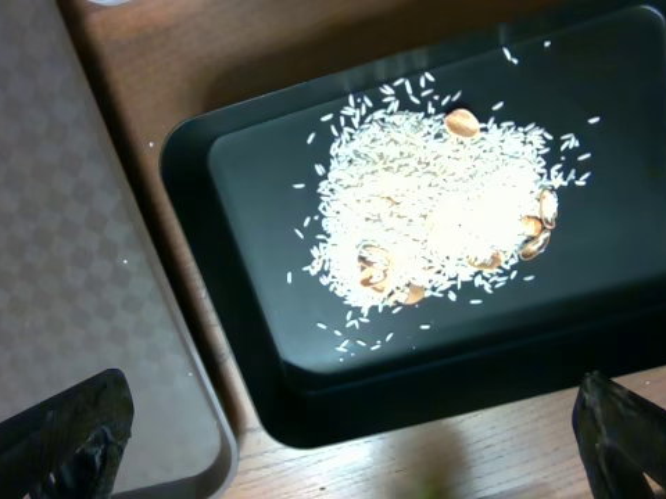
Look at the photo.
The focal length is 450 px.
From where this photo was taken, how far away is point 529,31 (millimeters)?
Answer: Estimated at 213mm.
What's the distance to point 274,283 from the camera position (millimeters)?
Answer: It's roughly 266mm from the lens.
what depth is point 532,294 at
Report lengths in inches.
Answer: Point 532,294 sits about 10.2in away.
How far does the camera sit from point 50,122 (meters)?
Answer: I'd estimate 0.248m.
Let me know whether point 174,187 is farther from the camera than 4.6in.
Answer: yes
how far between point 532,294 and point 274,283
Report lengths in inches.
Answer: Roughly 5.9in in a straight line.
